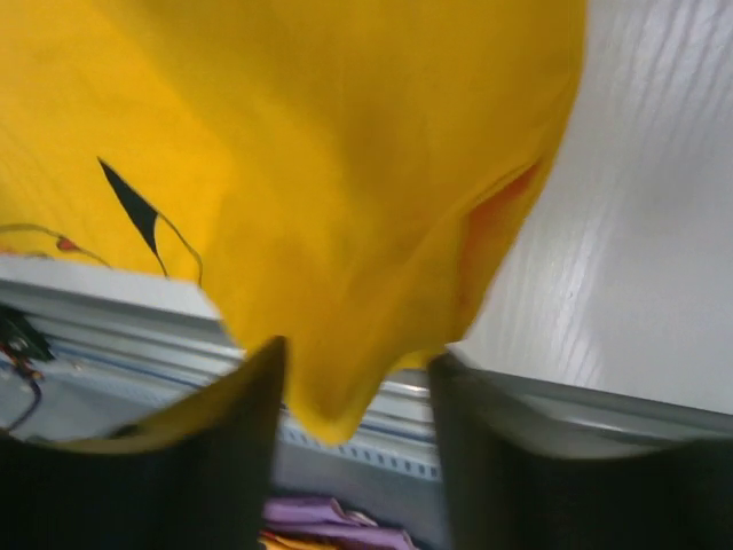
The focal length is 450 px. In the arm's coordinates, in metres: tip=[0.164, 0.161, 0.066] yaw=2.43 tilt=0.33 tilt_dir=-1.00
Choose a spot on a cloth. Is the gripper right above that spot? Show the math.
Cloth: pixel (335, 163)
Where the gripper would land: (383, 275)
Offset right in the picture ≈ -0.024 m
Offset up in the picture ≈ 0.034 m
Picture right, in the arm's axes = (cos(yaw), sin(yaw)) = (cos(2.43), sin(2.43)) = (-0.757, 0.653)
Picture up, in the arm's axes = (-sin(yaw), cos(yaw)) = (-0.653, -0.757)
Move = offset right × picture right + offset up × picture up = -0.024 × (-0.757, 0.653) + 0.034 × (-0.653, -0.757) = (-0.004, -0.041) m
New position = tip + move = (0.164, 0.161) + (-0.004, -0.041) = (0.160, 0.120) m
Distance to move = √((-0.004)² + (-0.041)²) = 0.041 m
Lined up (within 0.02 m)? 0.041 ≥ 0.02, so no
